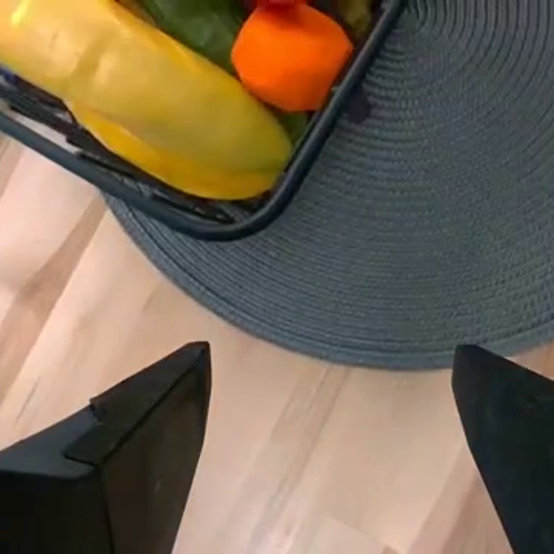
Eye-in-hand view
* **alignment offset from the gripper axis to the smooth yellow banana at pixel x=134, y=85:** Left 0.062 m, up 0.060 m.
* **forward gap from the fingertips along the approach axis to the smooth yellow banana at pixel x=134, y=85:** 0.073 m.
